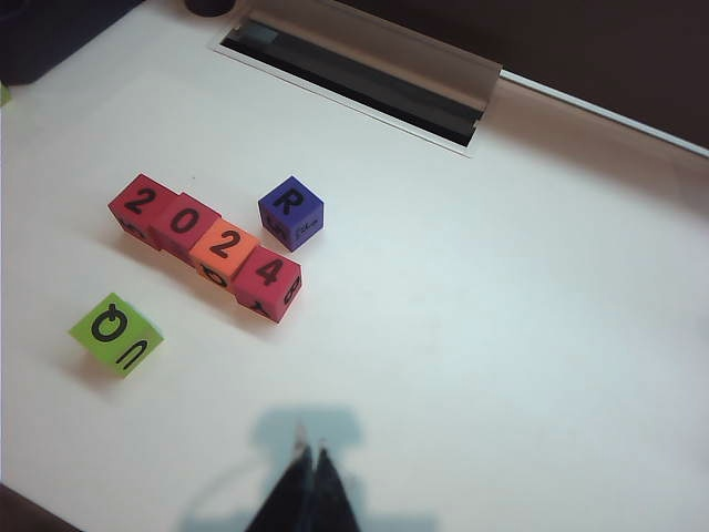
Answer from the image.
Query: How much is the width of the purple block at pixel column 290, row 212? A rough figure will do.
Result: 7 cm
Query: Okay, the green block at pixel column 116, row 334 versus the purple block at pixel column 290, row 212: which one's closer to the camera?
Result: the green block
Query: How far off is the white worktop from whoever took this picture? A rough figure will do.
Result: 58 cm
